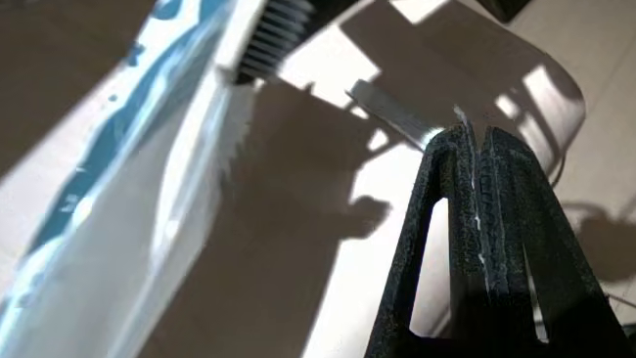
depth of the spot at pixel 50,66 ... 14.3 in
distance camera to the spot at pixel 614,213 ... 39.5 in
the spot at pixel 296,100 z-depth ... 13.0 in
the spot at pixel 17,143 camera depth ... 13.7 in
the spot at pixel 318,56 z-depth ... 13.3 in
distance camera to the spot at pixel 286,234 ... 12.3 in
camera depth of the spot at pixel 406,68 ... 12.8 in
